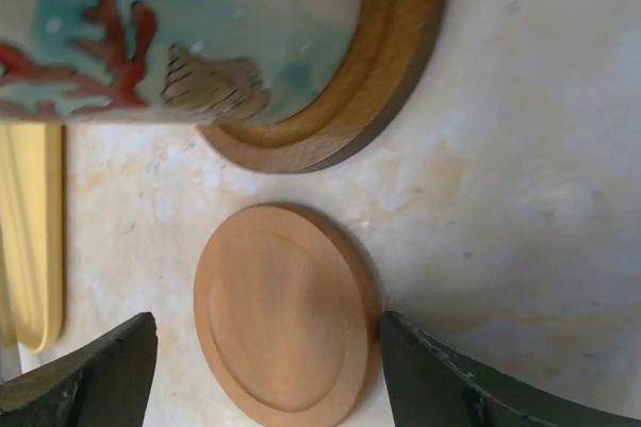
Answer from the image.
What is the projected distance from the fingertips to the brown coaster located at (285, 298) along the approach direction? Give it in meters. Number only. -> 0.018
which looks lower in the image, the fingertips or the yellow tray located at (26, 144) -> the fingertips
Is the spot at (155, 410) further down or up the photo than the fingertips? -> down
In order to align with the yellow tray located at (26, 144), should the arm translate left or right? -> left
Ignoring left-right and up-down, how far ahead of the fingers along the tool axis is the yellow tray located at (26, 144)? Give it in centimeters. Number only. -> 17.8
